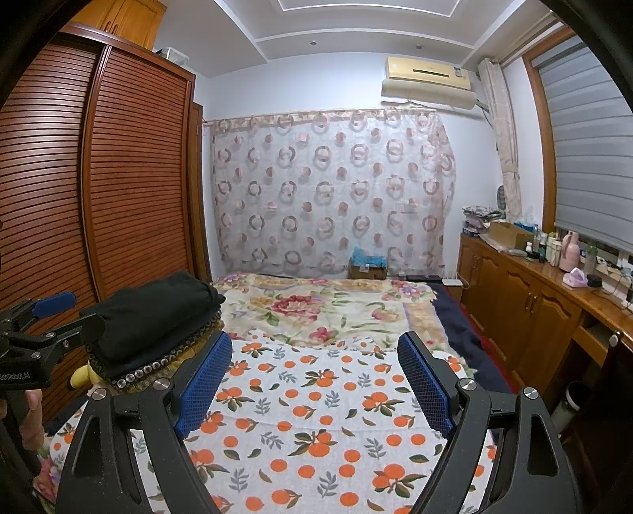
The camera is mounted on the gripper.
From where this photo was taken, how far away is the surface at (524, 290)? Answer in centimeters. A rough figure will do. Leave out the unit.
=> 114
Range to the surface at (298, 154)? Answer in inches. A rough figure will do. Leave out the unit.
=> 80
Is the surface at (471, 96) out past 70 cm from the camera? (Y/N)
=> Y
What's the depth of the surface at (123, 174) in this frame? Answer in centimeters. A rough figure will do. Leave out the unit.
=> 77
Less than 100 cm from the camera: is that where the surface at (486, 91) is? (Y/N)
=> N
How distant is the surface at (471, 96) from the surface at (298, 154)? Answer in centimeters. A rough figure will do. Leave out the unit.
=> 167
